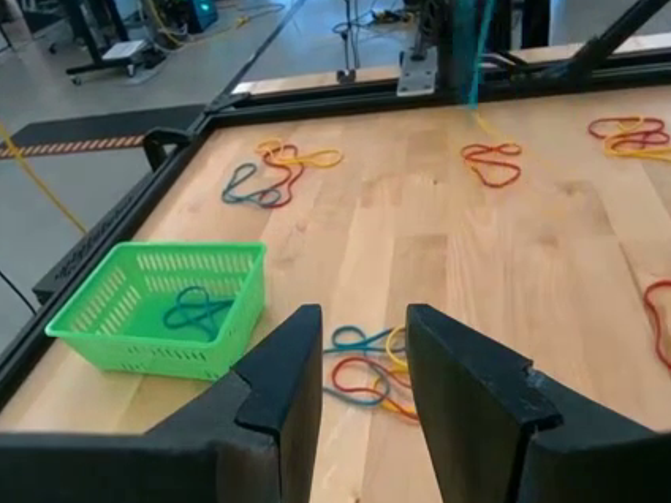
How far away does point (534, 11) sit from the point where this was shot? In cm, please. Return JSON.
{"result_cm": 129.6}
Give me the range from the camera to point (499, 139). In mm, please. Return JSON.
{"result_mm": 601}
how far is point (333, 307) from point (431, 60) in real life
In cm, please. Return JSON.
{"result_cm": 48.5}
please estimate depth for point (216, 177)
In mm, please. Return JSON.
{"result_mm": 654}
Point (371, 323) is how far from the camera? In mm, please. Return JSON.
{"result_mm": 411}
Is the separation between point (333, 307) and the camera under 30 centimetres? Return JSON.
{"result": false}
